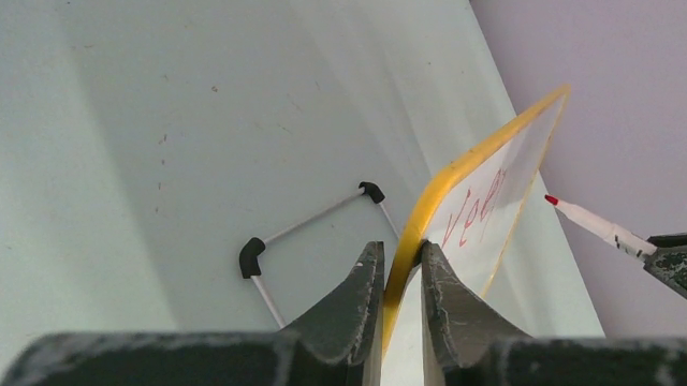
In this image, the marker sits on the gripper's right.
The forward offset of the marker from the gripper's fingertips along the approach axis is 49 millimetres.
